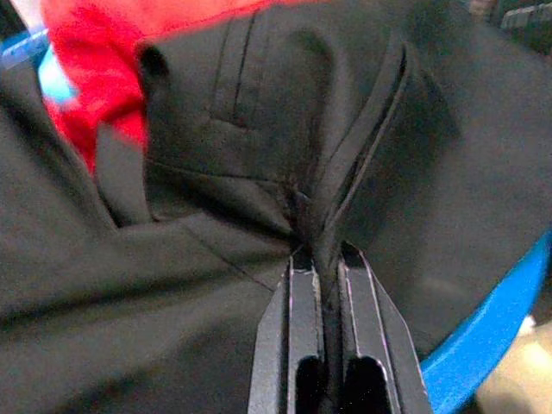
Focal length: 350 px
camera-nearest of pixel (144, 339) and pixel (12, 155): pixel (144, 339)
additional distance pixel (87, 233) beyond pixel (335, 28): 25 millimetres
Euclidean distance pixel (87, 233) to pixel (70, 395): 55 millimetres
